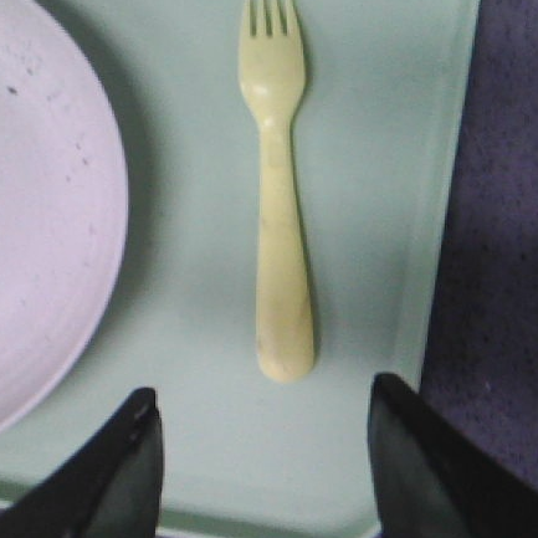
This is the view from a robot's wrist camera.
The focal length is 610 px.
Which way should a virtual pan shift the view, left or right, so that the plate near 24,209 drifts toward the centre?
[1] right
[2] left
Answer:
[2]
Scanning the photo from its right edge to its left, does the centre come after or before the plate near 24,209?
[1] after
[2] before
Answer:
[2]
